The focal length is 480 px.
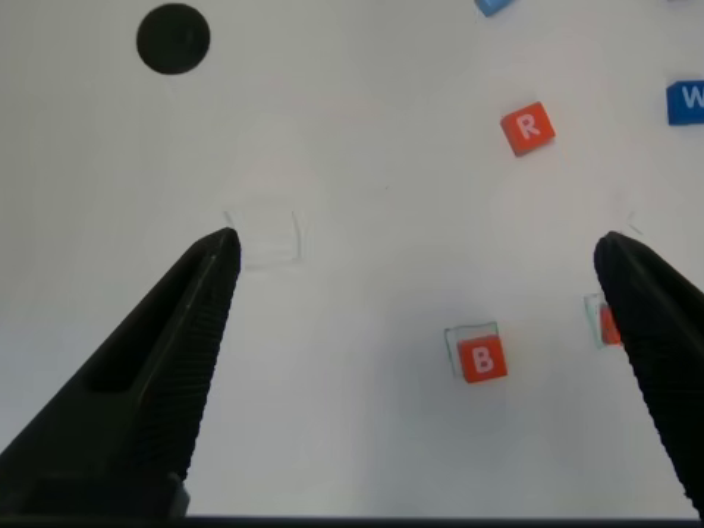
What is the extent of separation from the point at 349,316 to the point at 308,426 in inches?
3.43

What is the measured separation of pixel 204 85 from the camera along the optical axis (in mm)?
376

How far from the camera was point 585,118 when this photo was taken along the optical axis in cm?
35.6

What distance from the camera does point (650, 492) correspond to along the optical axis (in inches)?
13.29

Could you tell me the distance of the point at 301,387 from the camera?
0.357 m

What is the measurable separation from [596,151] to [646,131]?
4.3 cm

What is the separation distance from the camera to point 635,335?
0.100 meters

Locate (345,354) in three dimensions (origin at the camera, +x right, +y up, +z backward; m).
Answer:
(-0.004, -0.068, -0.357)

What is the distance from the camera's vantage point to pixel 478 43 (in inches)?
14.30

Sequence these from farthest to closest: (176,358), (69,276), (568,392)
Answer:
(69,276) → (568,392) → (176,358)

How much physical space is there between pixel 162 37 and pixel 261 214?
0.163 m

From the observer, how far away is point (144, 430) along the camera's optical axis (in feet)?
0.250

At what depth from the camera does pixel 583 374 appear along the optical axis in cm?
34.6

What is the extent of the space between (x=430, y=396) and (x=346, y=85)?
9.71 inches

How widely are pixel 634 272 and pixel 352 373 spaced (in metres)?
0.274

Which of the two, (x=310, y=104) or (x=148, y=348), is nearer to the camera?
(x=148, y=348)

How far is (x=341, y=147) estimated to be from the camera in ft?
1.202

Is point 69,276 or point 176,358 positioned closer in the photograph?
point 176,358

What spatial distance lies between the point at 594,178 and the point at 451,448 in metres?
0.232

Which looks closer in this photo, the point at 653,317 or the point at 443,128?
the point at 653,317

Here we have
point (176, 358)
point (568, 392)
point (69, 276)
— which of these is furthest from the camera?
point (69, 276)

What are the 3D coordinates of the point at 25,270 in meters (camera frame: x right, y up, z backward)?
(-0.250, -0.005, -0.375)

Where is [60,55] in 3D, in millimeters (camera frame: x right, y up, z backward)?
(-230, 166, -384)
